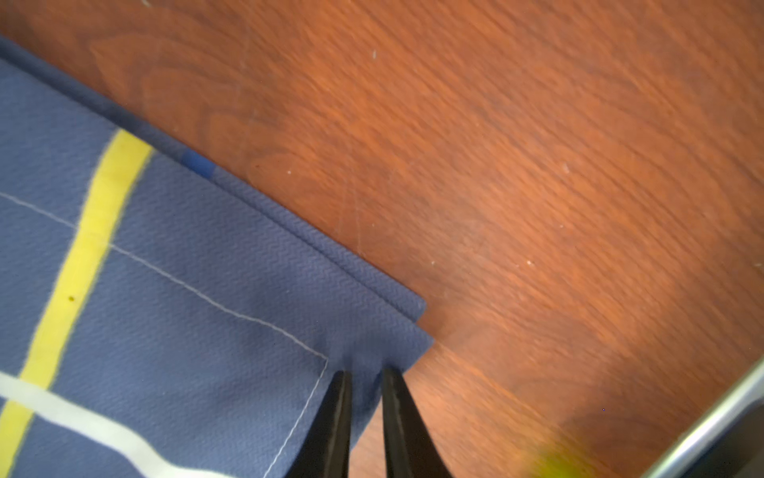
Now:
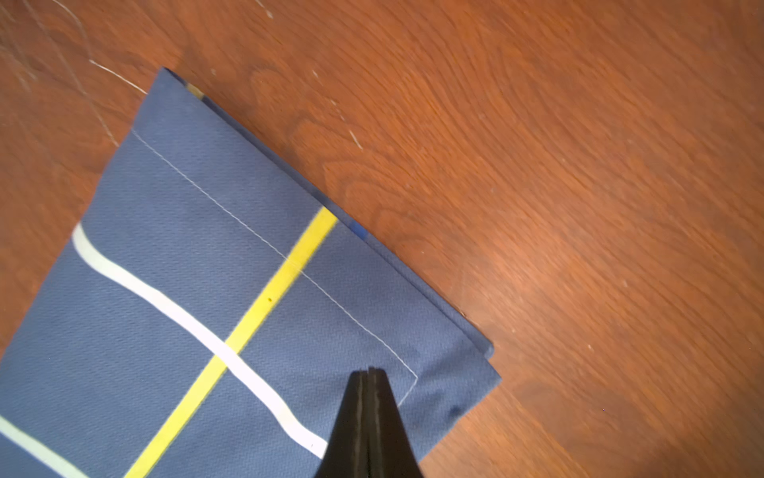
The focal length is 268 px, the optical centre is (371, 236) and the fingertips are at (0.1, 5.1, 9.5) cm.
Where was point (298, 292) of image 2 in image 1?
[116, 279]
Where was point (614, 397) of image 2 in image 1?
[562, 318]
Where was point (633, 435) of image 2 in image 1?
[584, 357]
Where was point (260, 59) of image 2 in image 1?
out of view
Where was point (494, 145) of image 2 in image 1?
out of view
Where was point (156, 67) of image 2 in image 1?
out of view
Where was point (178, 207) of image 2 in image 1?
out of view
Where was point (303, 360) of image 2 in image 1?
[156, 375]
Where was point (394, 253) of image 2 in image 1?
[249, 183]
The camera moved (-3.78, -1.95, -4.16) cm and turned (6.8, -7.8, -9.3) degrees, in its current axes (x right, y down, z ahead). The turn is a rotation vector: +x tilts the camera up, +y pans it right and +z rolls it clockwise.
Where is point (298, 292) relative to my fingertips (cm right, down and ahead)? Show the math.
In image 1: (116, 279)
Lens distortion: small
With the camera's turn undone = (116, 279) rotated by (-6.8, 7.8, 9.3) degrees = (169, 270)
Parallax in x = 169 - 298 = -129 px
Pixels from centre = 169 - 371 = -202 px
Depth = (focal length * move right - pixels from centre * move ahead) / parallax = (268 * (-3.78) - (-202) * (-4.16)) / (-129) = (-1013.04 - 840.32) / (-129) = -1853.36 / (-129) = 14.4 cm
Right of the camera: about -3.9 cm
Down from the camera: about 2.8 cm
From the fingertips = (right, down, depth) - fingertips = (-3.9, 2.8, 14.4) - (0.1, 5.1, 9.5) = (-4.0, -2.3, 4.9) cm
Between the fingers? no
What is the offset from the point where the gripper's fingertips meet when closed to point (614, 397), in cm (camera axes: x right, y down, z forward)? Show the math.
In image 1: (562, 318)
Lens distortion: small
With the camera's turn undone = (562, 318) rotated by (-6.8, 7.8, 9.3) degrees = (614, 406)
Parallax in y = 406 - 397 = 9 px, too small to triangulate
Depth by eye: about 12.9 cm
Right of the camera: about 11.8 cm
Down from the camera: about 7.3 cm
From the fingertips = (right, down, depth) - fingertips = (11.8, 7.3, 12.9) - (0.1, 5.1, 9.5) = (11.7, 2.2, 3.4) cm
Between the fingers? no
